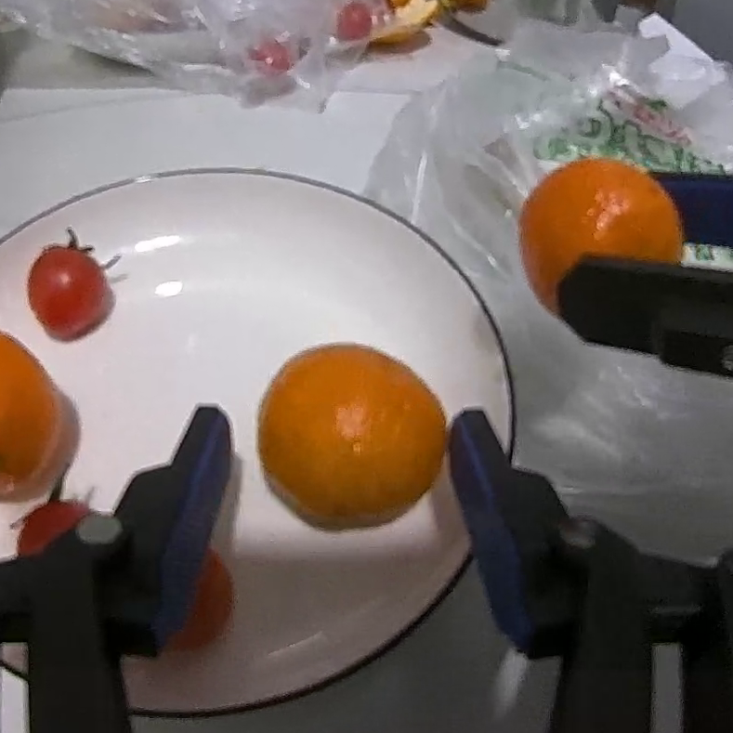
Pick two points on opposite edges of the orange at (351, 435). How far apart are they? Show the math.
Real span ≈ 4.2 cm
Opposite edges: (351, 344), (351, 529)
Span in the image = 529 − 344 = 185 px
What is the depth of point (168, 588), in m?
0.073
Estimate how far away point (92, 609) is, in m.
0.060
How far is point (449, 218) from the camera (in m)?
0.198
